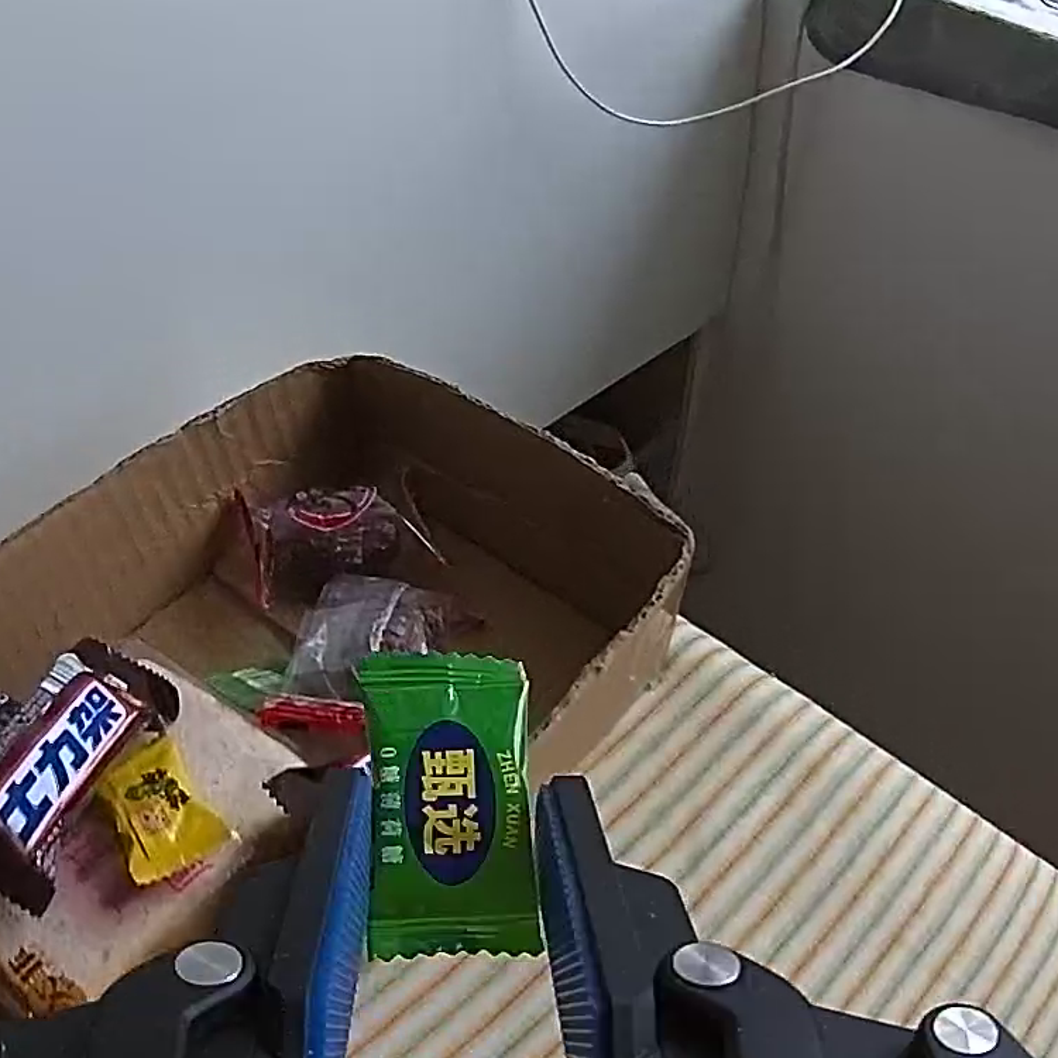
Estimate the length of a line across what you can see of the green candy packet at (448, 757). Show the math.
True size ≈ 4.4 cm
Endpoints: (444, 651), (457, 954)
Apparent size = √((457 − 444)² + (954 − 651)²) = 303 px
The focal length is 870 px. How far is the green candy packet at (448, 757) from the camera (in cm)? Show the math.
Depth = focal length × true size / apparent size = 870 × 4.4 / 303 = 12.6 cm
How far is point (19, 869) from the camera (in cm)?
18.9
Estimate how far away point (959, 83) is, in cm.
43.5
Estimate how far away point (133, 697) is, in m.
0.236
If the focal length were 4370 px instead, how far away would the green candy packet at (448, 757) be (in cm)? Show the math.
Depth = focal length × true size / apparent size = 4370 × 4.4 / 303 = 63.5 cm
